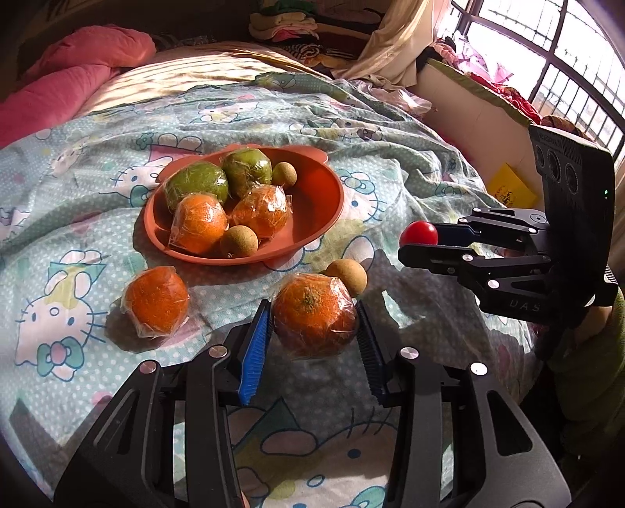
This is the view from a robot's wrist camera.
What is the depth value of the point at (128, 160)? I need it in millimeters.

I'd say 182 millimeters.

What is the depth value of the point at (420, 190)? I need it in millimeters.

I'd say 269 millimeters.

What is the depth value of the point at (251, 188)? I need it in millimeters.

I'd say 169 millimeters.

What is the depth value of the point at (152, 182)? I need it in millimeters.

I'd say 178 millimeters.

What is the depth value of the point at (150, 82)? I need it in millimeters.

I'd say 401 millimeters.

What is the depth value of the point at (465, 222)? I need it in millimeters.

I'd say 163 millimeters.

